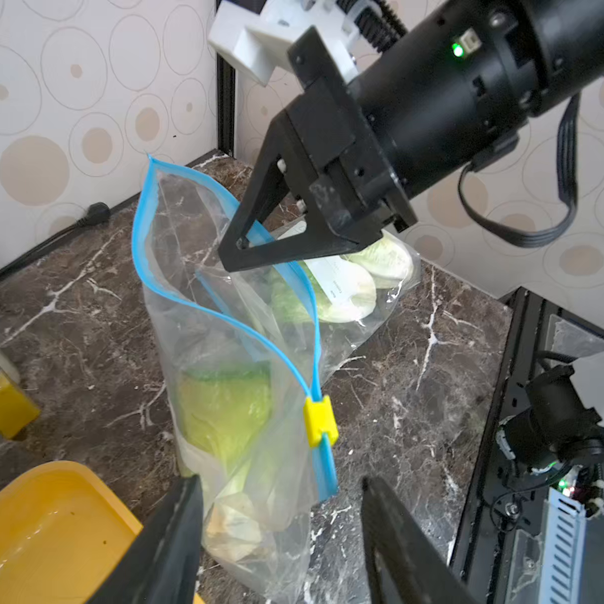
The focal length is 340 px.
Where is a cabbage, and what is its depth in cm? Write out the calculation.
Pixel: (386, 260)
Endpoints: (370, 273), (399, 240)
Size in the image = √((399 − 370)² + (273 − 240)²) = 44 px
Actual size ≈ 7.0 cm
Depth = focal length × actual size / size in the image = 340 × 7.0 / 44 = 54.1 cm
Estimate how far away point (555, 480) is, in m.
0.43
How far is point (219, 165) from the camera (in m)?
0.78
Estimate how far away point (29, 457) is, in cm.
38.9
